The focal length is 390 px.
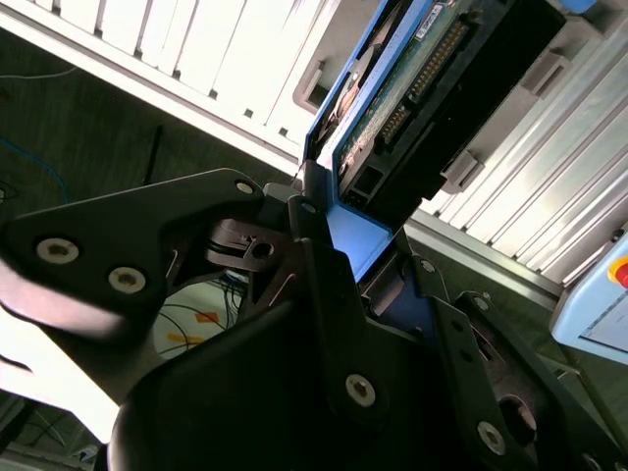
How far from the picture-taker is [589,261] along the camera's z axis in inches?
18.49

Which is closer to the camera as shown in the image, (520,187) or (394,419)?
(394,419)

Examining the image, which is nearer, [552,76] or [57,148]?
[552,76]

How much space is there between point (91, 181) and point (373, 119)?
1510 millimetres

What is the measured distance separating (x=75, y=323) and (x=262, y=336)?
0.03 meters

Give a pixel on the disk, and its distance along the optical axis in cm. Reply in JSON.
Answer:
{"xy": [412, 88], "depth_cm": 11.4}

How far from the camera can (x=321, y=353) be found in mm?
71

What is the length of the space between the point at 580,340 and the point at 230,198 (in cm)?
54.6

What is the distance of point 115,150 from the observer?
4.343 ft

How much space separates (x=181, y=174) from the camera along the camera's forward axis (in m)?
1.35

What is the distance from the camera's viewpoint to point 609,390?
1782mm

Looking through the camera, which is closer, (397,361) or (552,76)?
(397,361)

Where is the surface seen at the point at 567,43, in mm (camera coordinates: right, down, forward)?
(224, -167, 338)

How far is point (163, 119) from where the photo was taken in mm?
1253

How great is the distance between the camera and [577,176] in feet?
1.36

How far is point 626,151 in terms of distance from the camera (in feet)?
1.31

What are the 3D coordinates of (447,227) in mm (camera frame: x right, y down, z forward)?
(159, -7, 458)

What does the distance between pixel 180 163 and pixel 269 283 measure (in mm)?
1324
